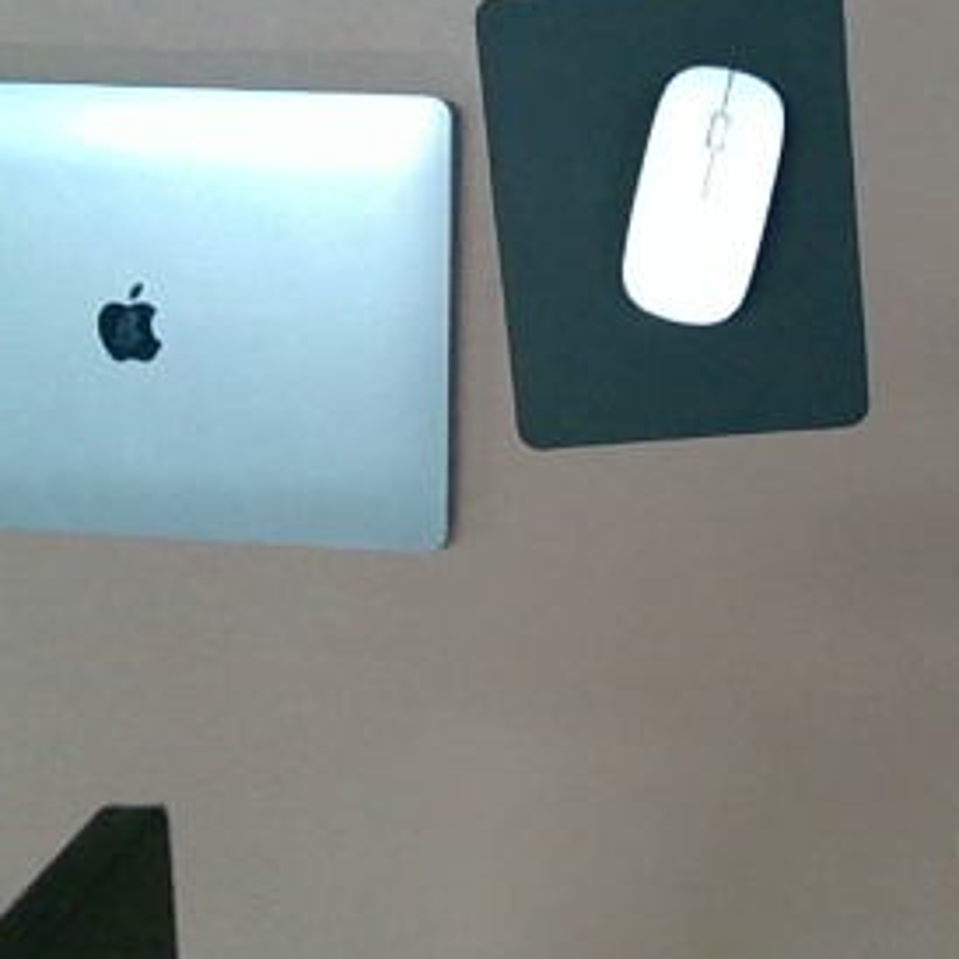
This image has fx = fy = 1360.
If the image were mirrored left-to-right, which side would the closed silver laptop be on relative to the white oval mouse, right or left?
Right.
If the camera image is displayed rotated a half-turn, which side, right or left, would the closed silver laptop be on relative to the white oval mouse?
Right.
